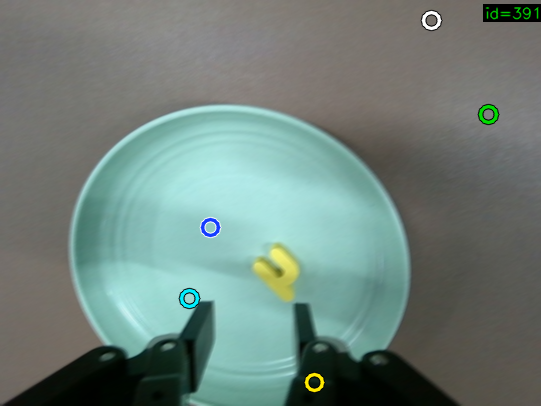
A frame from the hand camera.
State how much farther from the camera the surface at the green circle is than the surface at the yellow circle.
The gap is 8.7 cm.
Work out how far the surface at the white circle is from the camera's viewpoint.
It's roughly 16.8 cm from the lens.
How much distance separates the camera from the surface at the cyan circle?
About 22.4 cm.
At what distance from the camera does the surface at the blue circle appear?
About 20.7 cm from the camera.
